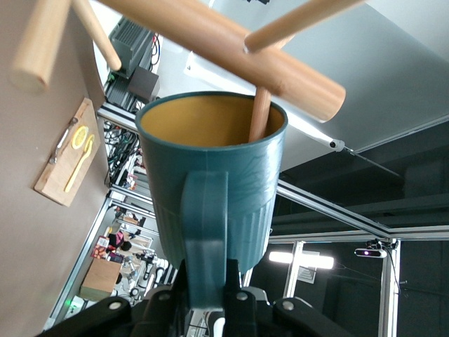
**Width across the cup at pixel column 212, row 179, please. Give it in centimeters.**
6.5

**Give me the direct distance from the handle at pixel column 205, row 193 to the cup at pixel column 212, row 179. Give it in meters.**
0.008

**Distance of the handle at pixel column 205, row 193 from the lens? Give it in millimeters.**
110

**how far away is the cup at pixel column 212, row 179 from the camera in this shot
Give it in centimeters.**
11.5

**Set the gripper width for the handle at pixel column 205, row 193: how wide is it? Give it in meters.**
0.017

